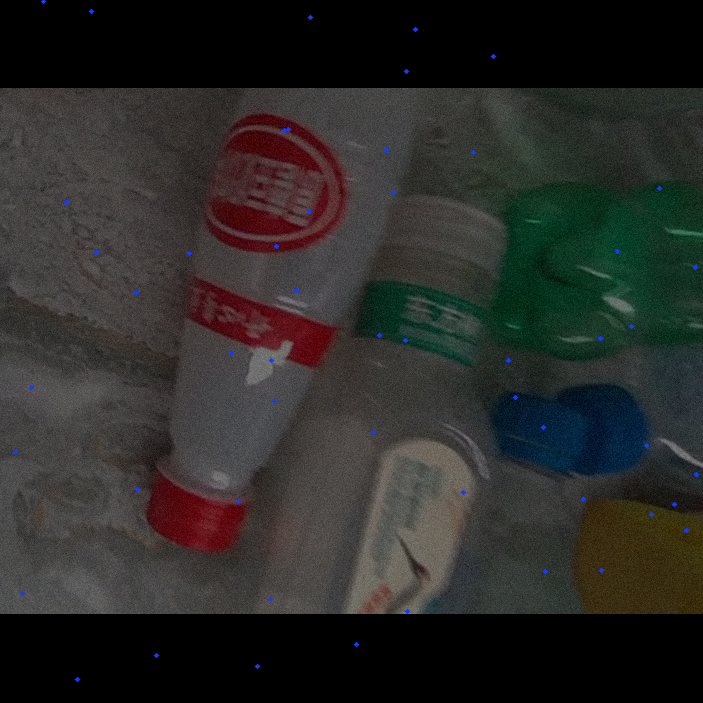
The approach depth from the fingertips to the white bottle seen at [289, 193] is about 10.7 cm.
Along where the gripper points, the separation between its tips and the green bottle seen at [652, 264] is 13.7 cm.
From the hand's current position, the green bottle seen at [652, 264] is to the right.
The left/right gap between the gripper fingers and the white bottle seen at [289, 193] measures 0.5 cm to the right.
